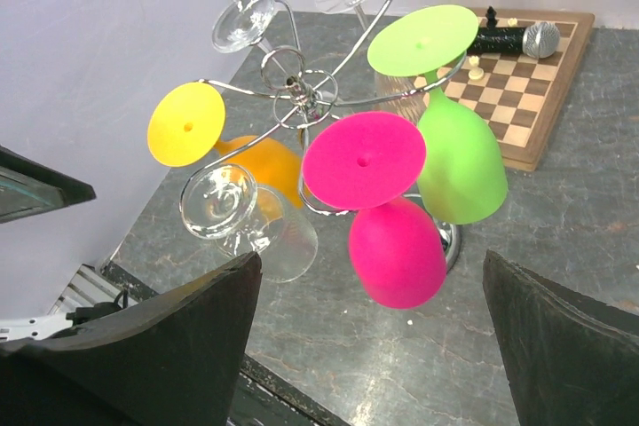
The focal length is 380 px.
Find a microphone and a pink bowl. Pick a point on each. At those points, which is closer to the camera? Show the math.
Microphone: pixel (533, 40), depth ~ 56.3 cm
Pink bowl: pixel (398, 259), depth ~ 28.7 cm
Comparison: 28.7 < 56.3
Answer: pink bowl
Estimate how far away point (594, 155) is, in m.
0.530
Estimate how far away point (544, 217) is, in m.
0.517
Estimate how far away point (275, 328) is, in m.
0.586
